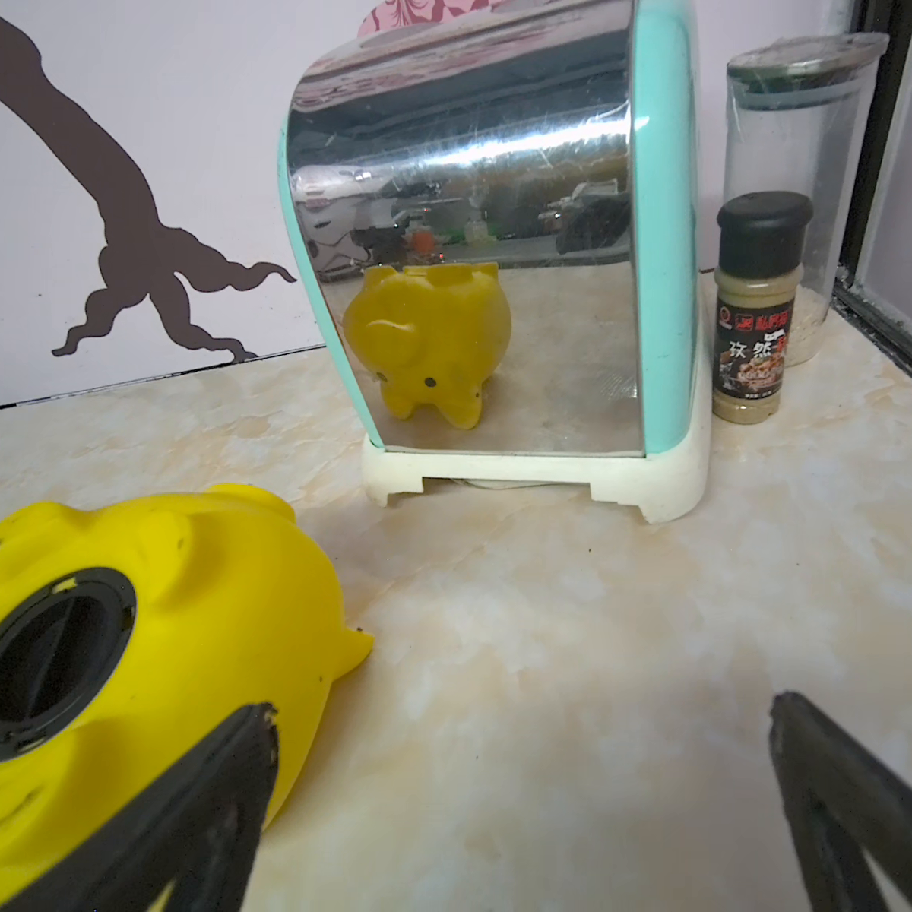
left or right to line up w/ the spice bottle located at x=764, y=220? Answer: right
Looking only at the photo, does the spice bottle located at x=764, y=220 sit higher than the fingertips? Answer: Yes
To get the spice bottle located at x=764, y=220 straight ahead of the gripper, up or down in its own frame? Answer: up
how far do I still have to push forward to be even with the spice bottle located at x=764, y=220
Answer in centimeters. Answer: 19.2
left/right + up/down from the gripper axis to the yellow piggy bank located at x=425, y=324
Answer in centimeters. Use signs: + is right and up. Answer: [-4.2, 3.2]
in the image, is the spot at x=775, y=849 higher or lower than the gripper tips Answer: Lower
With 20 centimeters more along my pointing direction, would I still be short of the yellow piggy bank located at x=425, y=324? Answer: No
